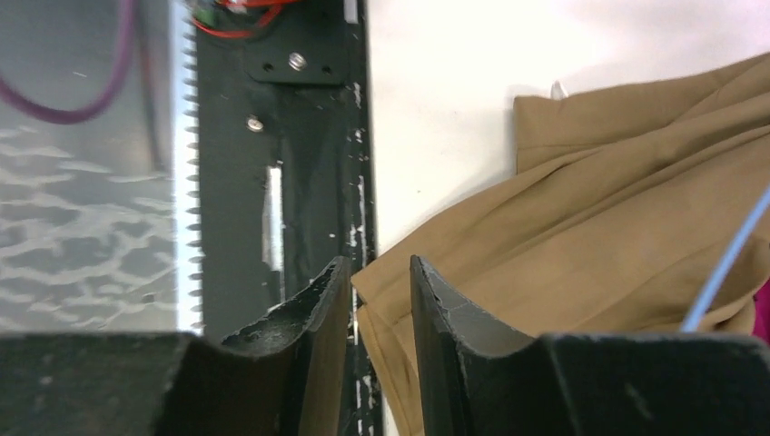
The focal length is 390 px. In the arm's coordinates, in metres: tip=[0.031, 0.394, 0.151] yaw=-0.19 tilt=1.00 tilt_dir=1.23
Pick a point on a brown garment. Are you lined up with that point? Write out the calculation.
Brown garment: pixel (581, 249)
Spot straight below the gripper: (338, 259)
Offset right in the image ≈ 0.148 m
Offset up in the image ≈ 0.007 m
Image right, in the arm's axes = (cos(yaw), sin(yaw)) = (cos(-0.19), sin(-0.19)) = (0.982, -0.189)
Image up, in the arm's axes = (-sin(yaw), cos(yaw)) = (0.189, 0.982)
Move = offset right × image right + offset up × image up = 0.148 × (0.982, -0.189) + 0.007 × (0.189, 0.982) = (0.147, -0.021) m
New position = tip + move = (0.031, 0.394) + (0.147, -0.021) = (0.178, 0.373) m
Distance to move = √(0.147² + (-0.021)²) = 0.148 m
Lined up (within 0.02 m)? 0.148 ≥ 0.02, so no
